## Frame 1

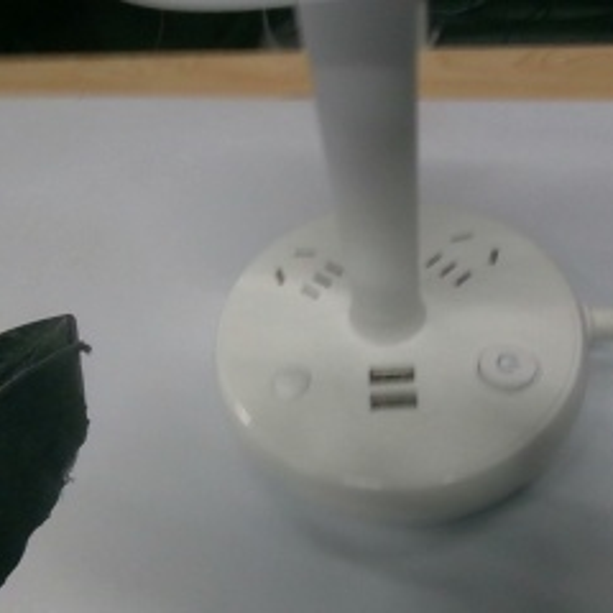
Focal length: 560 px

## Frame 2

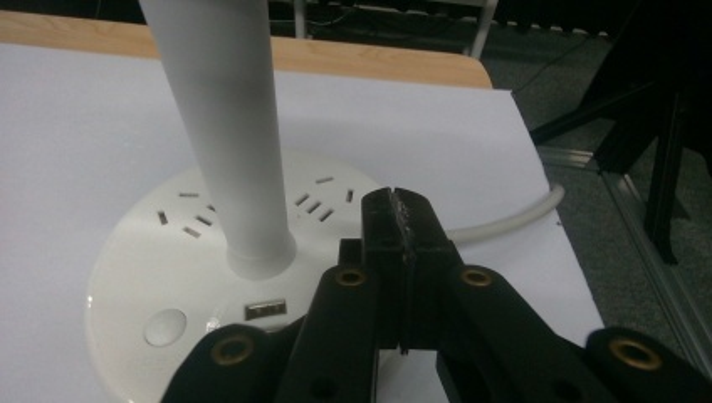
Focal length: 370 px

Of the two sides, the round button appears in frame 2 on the left.
